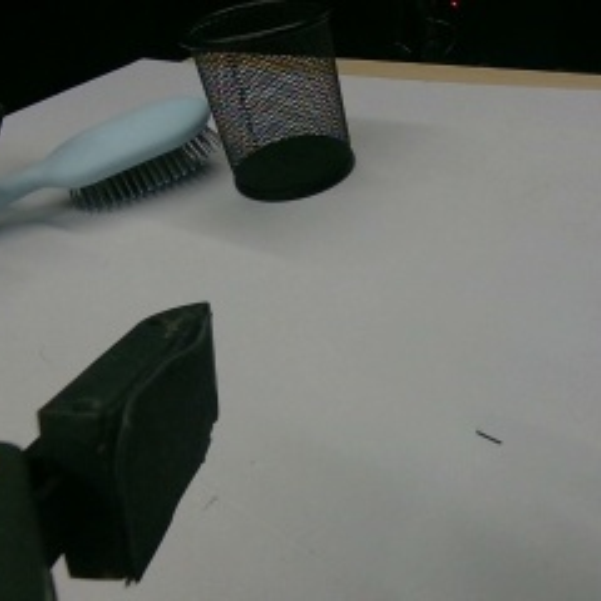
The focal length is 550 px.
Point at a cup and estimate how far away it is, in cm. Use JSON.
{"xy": [259, 43], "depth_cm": 28.3}
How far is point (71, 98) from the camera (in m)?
0.567
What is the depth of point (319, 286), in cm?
27.2
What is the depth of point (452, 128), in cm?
38.8
